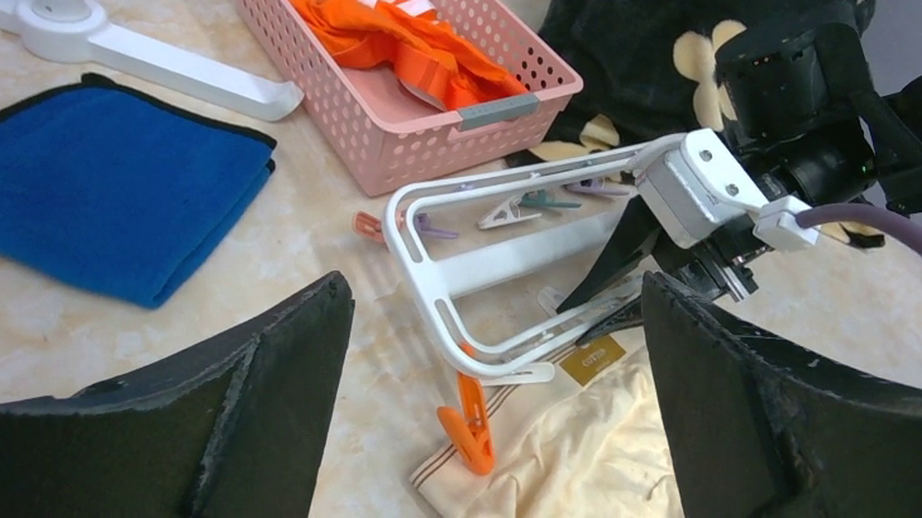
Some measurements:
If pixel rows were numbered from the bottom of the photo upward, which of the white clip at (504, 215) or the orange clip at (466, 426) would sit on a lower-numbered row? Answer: The orange clip
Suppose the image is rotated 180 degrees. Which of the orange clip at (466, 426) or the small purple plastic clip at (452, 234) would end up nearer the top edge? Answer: The orange clip
